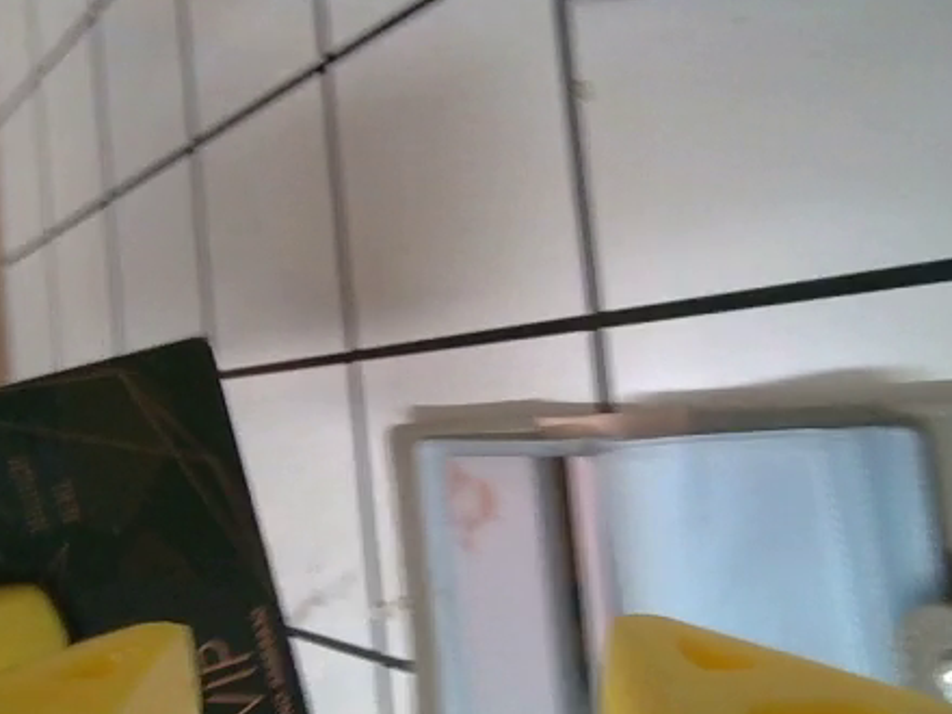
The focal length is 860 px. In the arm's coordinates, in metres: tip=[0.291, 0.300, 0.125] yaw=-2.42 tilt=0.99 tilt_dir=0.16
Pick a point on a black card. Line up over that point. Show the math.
Black card: at (111, 513)
Going straight down, the gripper lands at: (838, 530)
Offset right in the picture: about -0.087 m
Offset up in the picture: about 0.004 m
Picture right, in the arm's axes = (cos(yaw), sin(yaw)) = (cos(-2.42), sin(-2.42)) = (-0.751, -0.661)
Picture up, in the arm's axes = (-sin(yaw), cos(yaw)) = (0.661, -0.751)
Move = offset right * picture right + offset up * picture up = -0.087 * (-0.751, -0.661) + 0.004 * (0.661, -0.751) = (0.068, 0.055) m
Goal = tip + move = (0.291, 0.300) + (0.068, 0.055) = (0.359, 0.355) m
Length of the move = sqrt(0.068^2 + 0.055^2) = 0.087 m
Lined up before the move (within 0.02 m)? 0.087 >= 0.02, so no
